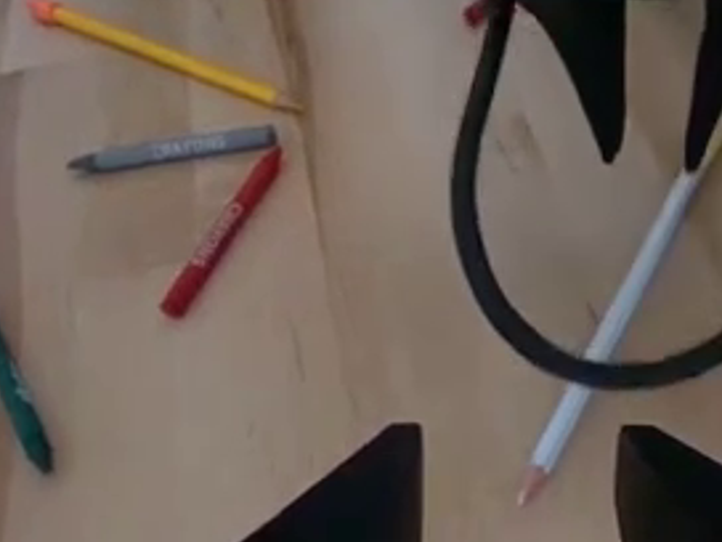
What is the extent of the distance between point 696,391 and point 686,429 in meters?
0.015

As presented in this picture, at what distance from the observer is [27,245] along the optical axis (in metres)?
0.357

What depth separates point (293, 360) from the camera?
0.297m

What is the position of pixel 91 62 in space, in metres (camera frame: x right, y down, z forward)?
(-0.128, -0.099, 0.436)

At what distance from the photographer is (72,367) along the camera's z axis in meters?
0.311

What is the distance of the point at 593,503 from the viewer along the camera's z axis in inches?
9.55

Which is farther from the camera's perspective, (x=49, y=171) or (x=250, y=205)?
(x=49, y=171)

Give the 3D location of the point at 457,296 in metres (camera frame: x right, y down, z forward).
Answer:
(0.035, 0.009, 0.302)

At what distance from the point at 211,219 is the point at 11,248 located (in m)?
0.080

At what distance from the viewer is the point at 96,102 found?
0.413m

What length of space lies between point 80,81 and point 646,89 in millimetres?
261

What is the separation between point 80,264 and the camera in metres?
0.345

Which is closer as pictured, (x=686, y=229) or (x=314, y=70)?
(x=686, y=229)

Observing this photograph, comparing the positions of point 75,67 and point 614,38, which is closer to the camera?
point 614,38

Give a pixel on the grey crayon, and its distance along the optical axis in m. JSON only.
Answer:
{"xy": [173, 147], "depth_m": 0.376}

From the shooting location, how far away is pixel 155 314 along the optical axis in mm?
320

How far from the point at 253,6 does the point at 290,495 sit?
0.273m

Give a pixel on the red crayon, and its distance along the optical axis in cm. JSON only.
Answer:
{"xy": [218, 235], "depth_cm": 33.4}

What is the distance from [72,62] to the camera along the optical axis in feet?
1.438
